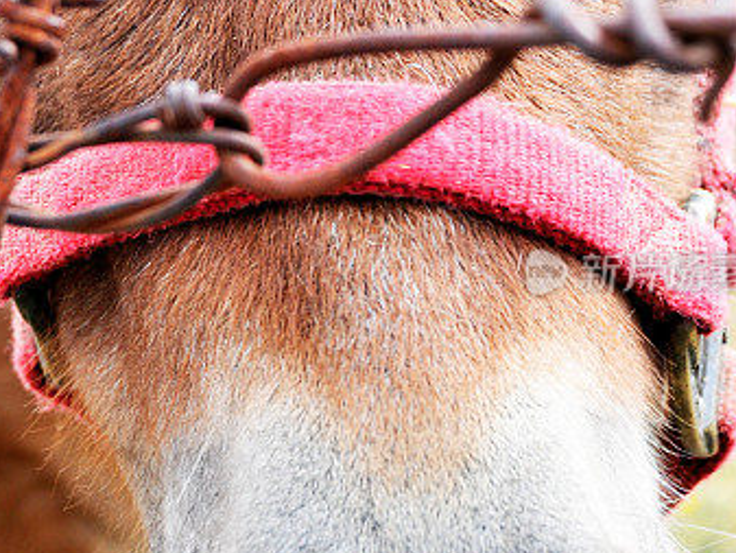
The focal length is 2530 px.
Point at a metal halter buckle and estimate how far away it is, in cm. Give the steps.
Pixel: (697, 366)
Opposite edges: (695, 457), (699, 189)
Span in pixels = sqrt((699 - 695)^2 + (457 - 189)^2) = 268 px
Real span ≈ 6.0 cm
Distance from the camera = focal length * real span / span in pixels = 2530 * 6.0 / 268 = 56.6 cm
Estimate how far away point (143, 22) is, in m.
0.538
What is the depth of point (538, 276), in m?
0.508
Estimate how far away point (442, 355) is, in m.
0.487
